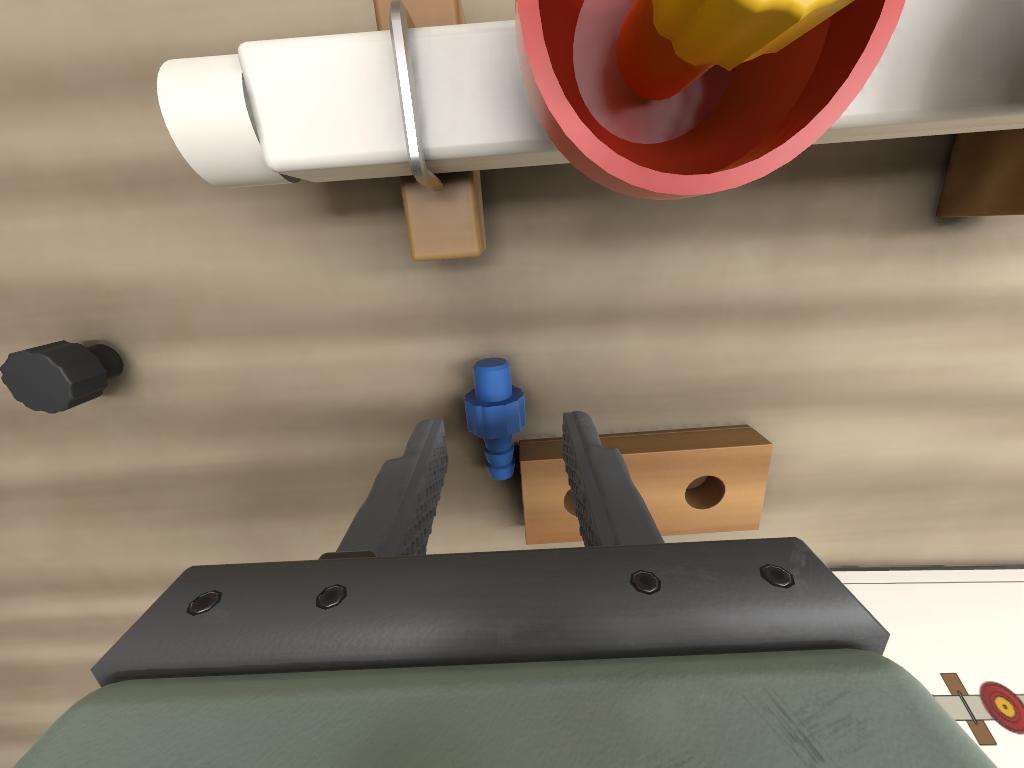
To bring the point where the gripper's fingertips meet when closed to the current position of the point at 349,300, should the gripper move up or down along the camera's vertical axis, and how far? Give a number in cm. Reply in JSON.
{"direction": "up", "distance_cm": 6.0}

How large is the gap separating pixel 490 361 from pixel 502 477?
0.058 metres

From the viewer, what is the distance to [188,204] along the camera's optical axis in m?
0.175

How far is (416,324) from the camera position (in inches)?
7.64

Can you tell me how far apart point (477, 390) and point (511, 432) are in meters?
0.025

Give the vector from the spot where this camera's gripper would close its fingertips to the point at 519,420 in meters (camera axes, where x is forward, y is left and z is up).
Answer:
(0.025, -0.006, 0.005)

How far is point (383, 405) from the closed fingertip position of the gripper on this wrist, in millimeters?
78

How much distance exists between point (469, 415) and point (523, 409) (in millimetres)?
25

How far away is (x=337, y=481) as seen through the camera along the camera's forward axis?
0.223m

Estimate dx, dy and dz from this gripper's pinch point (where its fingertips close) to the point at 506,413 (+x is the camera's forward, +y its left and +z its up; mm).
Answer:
(19, -1, 8)

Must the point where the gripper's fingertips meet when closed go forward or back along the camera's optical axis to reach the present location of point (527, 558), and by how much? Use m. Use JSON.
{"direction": "back", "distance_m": 0.091}

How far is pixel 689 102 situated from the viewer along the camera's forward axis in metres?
0.087

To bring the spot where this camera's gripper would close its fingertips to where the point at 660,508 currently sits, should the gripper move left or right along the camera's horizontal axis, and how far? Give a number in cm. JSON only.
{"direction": "right", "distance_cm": 7.7}

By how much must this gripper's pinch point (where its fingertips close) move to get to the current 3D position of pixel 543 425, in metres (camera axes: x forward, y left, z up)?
(0.051, -0.019, 0.000)

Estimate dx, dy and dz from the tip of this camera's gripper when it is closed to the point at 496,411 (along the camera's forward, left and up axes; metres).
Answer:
(0.018, 0.004, 0.009)

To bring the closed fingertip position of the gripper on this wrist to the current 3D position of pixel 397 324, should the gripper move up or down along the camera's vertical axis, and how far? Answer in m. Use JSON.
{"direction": "up", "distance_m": 0.049}

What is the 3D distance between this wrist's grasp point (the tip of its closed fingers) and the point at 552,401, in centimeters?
5.3

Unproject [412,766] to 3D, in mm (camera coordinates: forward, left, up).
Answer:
(44, 11, -41)

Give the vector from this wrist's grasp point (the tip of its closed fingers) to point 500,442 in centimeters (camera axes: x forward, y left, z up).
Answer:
(3.1, 0.2, -0.6)

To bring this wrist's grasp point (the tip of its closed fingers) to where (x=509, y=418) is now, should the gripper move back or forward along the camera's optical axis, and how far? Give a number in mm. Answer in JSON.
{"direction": "forward", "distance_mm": 21}
